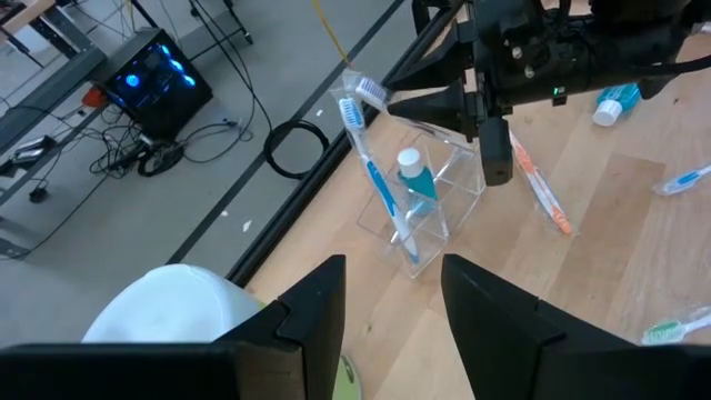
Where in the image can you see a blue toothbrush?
(372,167)

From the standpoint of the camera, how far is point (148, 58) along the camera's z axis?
2.062 metres

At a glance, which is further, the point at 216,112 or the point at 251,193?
the point at 216,112

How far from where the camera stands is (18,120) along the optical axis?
1866 millimetres

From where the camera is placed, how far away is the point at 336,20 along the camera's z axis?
7.871 feet

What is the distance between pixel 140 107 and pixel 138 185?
0.460 metres

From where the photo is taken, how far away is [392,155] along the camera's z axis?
48.4cm

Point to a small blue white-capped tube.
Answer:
[414, 177]

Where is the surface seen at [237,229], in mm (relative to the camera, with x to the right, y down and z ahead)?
(-563, 121, 1669)

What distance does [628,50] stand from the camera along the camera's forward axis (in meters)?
0.243

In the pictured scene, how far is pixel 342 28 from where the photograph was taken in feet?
7.616

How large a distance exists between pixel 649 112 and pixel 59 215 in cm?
285.1

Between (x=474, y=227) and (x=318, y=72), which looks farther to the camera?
(x=318, y=72)

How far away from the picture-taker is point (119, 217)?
201.9 centimetres

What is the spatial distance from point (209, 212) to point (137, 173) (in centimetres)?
76.6

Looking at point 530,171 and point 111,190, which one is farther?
point 111,190

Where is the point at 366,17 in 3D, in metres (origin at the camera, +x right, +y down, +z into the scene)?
(0.049, -1.195, 2.299)

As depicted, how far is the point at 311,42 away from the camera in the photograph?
234.1 centimetres

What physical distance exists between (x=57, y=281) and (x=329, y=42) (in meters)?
2.051
